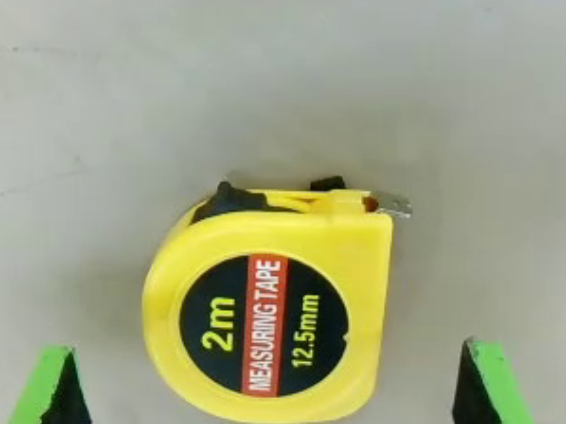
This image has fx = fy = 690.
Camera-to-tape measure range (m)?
Maybe 0.154 m.
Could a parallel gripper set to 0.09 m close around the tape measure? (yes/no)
yes
